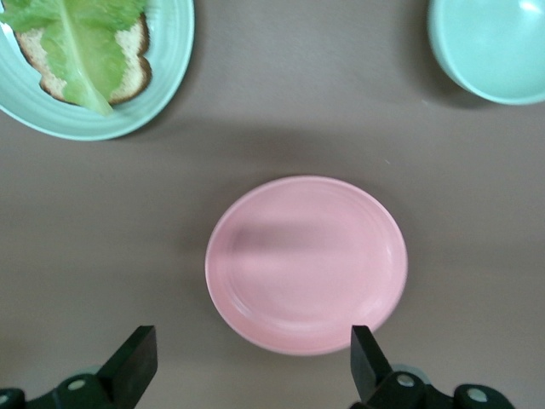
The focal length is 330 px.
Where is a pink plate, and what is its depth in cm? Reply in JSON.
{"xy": [306, 264], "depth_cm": 34.5}
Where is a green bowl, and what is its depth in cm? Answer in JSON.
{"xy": [490, 47], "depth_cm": 27.3}
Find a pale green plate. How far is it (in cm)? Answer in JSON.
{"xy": [174, 60], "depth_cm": 27.2}
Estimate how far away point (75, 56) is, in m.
0.24
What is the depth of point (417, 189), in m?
0.32
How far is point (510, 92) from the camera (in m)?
0.25
